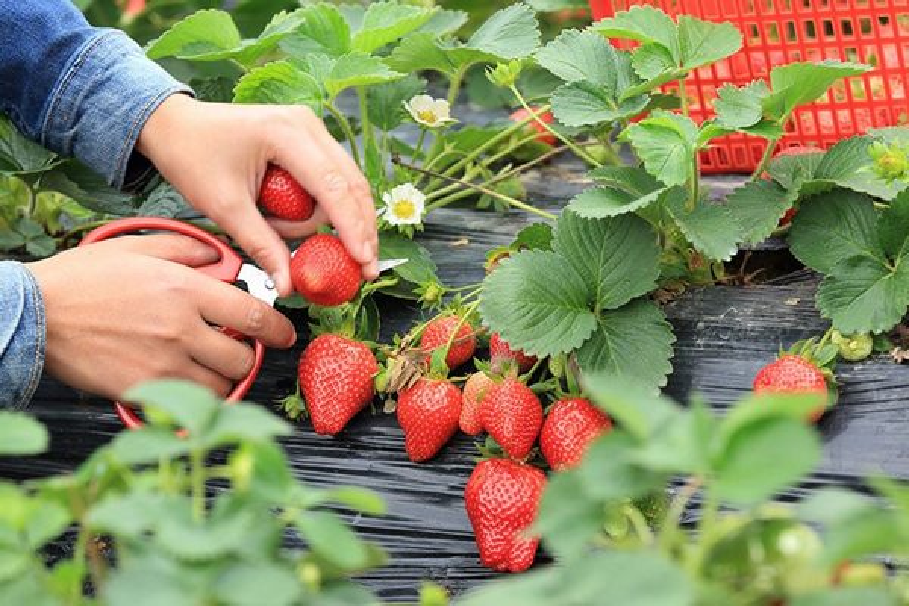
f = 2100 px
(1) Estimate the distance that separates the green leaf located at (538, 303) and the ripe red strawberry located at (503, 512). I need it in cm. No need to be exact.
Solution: Approximately 10 centimetres
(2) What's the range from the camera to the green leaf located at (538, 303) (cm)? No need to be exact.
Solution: Approximately 94 centimetres
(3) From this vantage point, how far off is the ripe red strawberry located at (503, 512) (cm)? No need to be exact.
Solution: Approximately 90 centimetres
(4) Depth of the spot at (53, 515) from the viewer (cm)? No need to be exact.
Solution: Approximately 65 centimetres
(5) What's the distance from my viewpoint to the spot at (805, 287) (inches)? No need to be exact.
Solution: Approximately 39 inches
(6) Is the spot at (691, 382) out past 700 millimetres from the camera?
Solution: Yep
